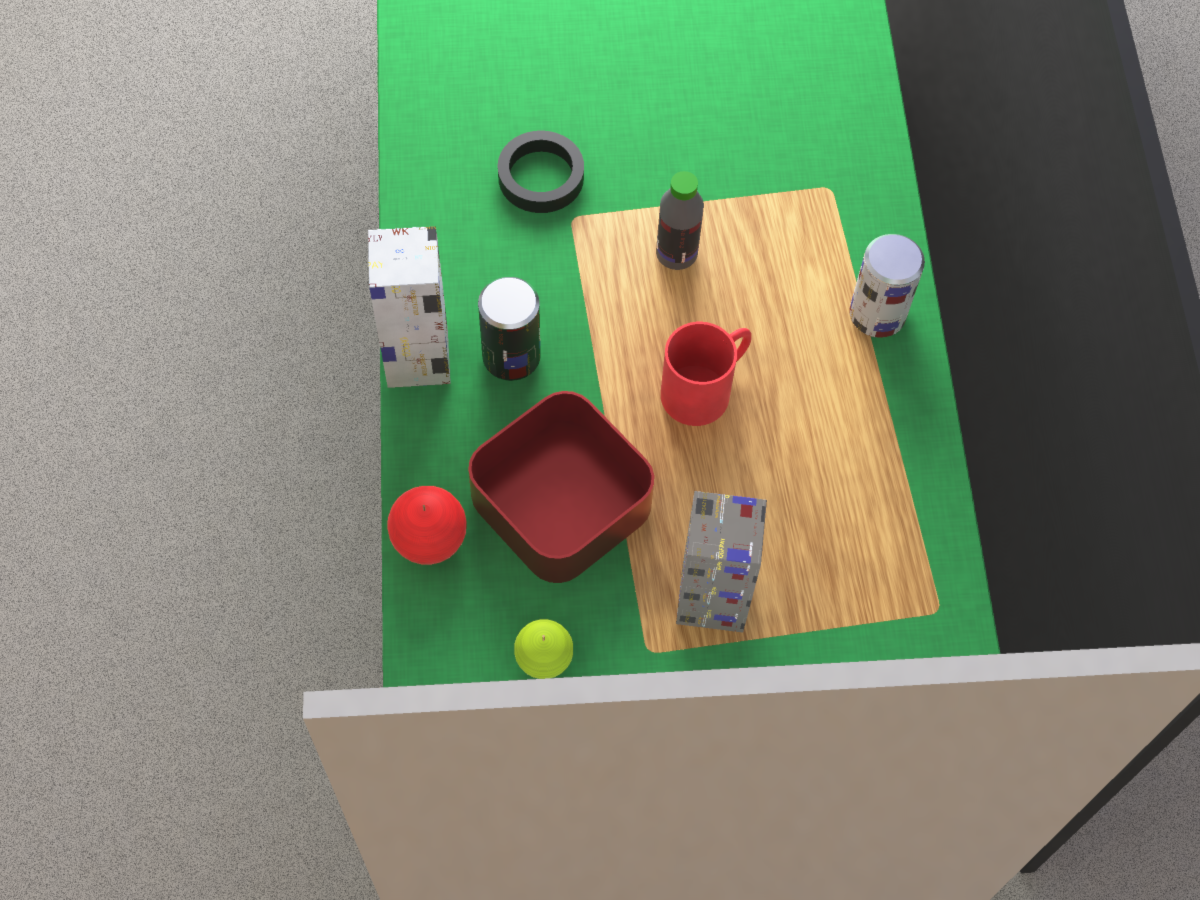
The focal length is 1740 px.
(1) Give me the range from the camera to the can at (886,285). Tell me briefly.
Solution: Looks like 1.90 metres.
(2) I'm curious how wide the can at (886,285) is. Tell me briefly.
Solution: It measures about 0.06 metres.
(3) Grasp planning: width of the bin? Tell me briefly.
Solution: Best guess: 0.17 metres.
